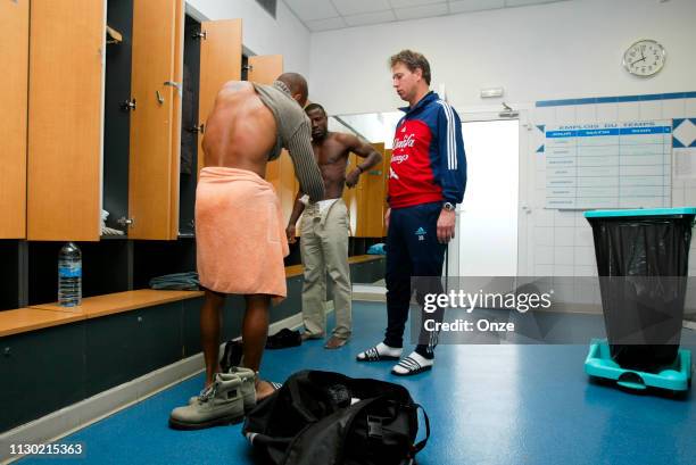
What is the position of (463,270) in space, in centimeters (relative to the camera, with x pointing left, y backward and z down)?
(-112, -443, 36)

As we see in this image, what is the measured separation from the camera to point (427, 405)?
1795mm

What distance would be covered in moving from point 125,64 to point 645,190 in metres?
4.04

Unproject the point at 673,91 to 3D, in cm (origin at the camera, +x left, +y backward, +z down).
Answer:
(-274, -385, -119)

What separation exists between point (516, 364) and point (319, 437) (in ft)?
5.30

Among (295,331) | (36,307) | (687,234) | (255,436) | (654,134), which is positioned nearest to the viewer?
(255,436)

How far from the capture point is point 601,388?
2082mm

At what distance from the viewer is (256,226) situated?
1.58 m

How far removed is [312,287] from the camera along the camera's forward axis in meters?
2.88

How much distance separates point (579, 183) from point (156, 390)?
148 inches

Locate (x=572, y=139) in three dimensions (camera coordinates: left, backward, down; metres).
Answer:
(-2.01, -4.10, -0.83)

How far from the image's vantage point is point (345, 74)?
4.79 metres

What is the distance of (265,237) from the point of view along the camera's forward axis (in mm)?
1592

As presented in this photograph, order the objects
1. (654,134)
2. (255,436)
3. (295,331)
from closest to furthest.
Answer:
(255,436) → (295,331) → (654,134)

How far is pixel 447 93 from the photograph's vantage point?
4.41m

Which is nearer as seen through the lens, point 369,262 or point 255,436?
point 255,436

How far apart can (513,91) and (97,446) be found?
13.6 feet

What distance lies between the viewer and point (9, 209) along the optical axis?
63.1 inches

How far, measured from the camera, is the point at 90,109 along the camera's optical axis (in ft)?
5.77

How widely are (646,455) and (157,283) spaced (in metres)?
2.06

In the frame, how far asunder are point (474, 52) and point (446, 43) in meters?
0.29

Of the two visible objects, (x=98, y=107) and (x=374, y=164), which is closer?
(x=98, y=107)

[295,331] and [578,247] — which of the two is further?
[578,247]
